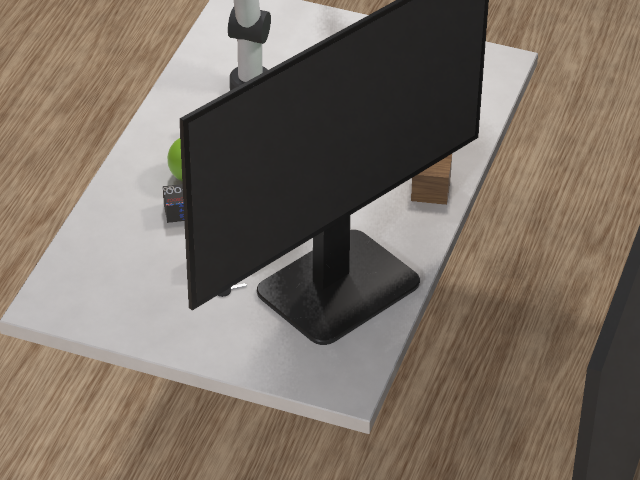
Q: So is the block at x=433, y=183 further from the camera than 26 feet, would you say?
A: no
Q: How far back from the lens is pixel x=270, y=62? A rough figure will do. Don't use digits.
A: twelve feet
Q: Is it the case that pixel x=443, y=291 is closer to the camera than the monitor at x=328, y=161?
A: no
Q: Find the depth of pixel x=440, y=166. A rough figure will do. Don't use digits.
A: eleven feet
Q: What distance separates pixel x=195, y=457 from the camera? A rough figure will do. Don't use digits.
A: thirteen feet
